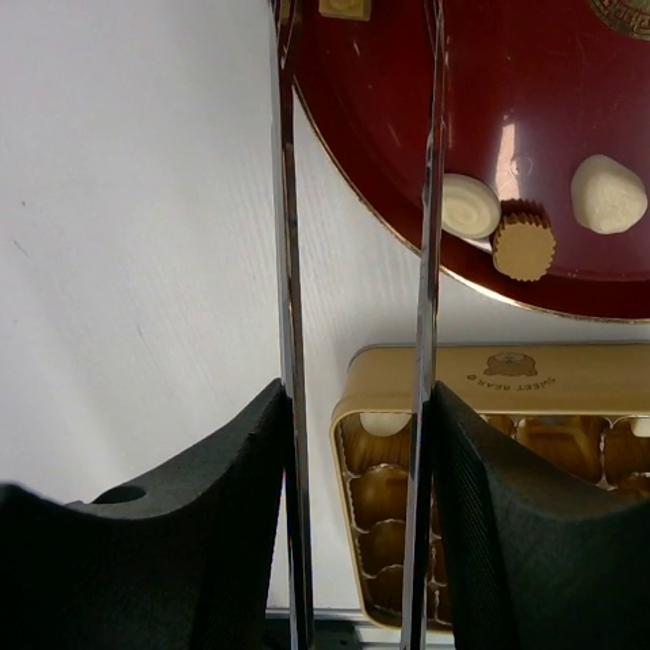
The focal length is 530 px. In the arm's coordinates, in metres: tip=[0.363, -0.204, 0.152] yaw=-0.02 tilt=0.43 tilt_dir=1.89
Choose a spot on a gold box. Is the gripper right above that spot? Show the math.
Gold box: at (572, 402)
Going straight down, the gripper lands at: (400, 240)
Error right in the image ≈ 0.084 m
Error up in the image ≈ -0.056 m
Image right, in the arm's axes = (cos(yaw), sin(yaw)) = (cos(-0.02), sin(-0.02)) = (1.000, -0.020)
Image up, in the arm's axes = (-sin(yaw), cos(yaw)) = (0.020, 1.000)
Move = error right * image right + error up * image up = 0.084 * (1.000, -0.020) + (-0.056) * (0.020, 1.000) = (0.083, -0.058) m
Goal = tip + move = (0.363, -0.204) + (0.083, -0.058) = (0.446, -0.262) m
Distance to move = sqrt(0.083^2 + (-0.058)^2) = 0.101 m
Lined up (within 0.02 m)? 0.101 >= 0.02, so no
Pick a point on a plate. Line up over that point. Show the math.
Plate: at (646, 84)
Going straight down, the gripper lands at: (400, 240)
Error right in the image ≈ 0.100 m
Error up in the image ≈ 0.075 m
Image right, in the arm's axes = (cos(yaw), sin(yaw)) = (cos(-0.02), sin(-0.02)) = (1.000, -0.020)
Image up, in the arm's axes = (-sin(yaw), cos(yaw)) = (0.020, 1.000)
Move = error right * image right + error up * image up = 0.100 * (1.000, -0.020) + 0.075 * (0.020, 1.000) = (0.102, 0.073) m
Goal = tip + move = (0.363, -0.204) + (0.102, 0.073) = (0.465, -0.131) m
Distance to move = sqrt(0.102^2 + 0.073^2) = 0.125 m
Lined up before moving (within 0.02 m)? 0.125 >= 0.02, so no
